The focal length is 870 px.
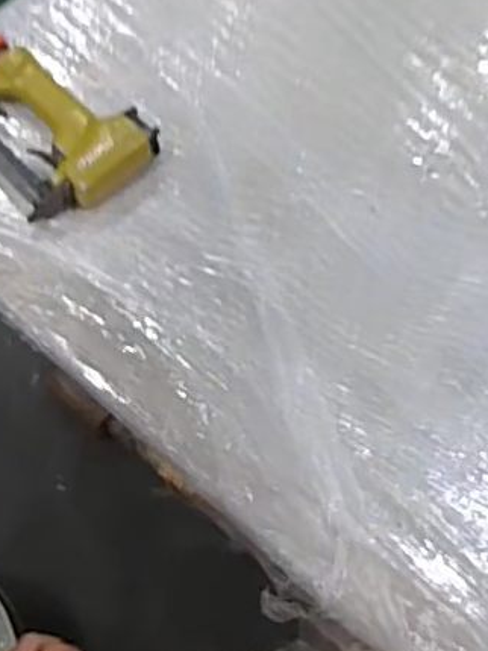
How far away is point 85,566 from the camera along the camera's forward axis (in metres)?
1.43

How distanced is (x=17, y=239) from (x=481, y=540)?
1.542 feet

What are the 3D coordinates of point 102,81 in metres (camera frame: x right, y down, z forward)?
(-0.141, -0.242, 0.856)

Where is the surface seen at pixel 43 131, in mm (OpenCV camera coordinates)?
(-190, -183, 810)

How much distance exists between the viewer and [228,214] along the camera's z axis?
0.82 m

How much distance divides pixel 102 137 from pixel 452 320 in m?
0.36

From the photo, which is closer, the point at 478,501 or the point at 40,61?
the point at 478,501

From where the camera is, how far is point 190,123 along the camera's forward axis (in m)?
0.85

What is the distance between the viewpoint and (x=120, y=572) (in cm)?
142.0

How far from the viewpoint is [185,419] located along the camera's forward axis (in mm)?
732

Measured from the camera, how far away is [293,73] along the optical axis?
895 mm

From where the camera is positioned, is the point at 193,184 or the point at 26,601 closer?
the point at 193,184

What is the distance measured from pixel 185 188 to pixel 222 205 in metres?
0.04

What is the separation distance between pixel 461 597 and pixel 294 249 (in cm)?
33.0

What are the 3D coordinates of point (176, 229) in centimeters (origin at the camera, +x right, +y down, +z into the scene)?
(-6.3, -8.9, 80.8)

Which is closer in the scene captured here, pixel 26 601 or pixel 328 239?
pixel 328 239

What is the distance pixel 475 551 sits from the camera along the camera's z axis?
72.7 cm

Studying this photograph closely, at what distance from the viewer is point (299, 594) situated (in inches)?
28.07

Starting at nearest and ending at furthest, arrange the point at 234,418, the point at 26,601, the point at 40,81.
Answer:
the point at 234,418 → the point at 40,81 → the point at 26,601

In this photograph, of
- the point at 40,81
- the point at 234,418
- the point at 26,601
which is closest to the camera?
the point at 234,418

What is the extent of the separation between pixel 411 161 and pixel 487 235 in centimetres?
10.5

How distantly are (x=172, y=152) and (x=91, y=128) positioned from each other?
83mm

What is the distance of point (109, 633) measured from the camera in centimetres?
138.1
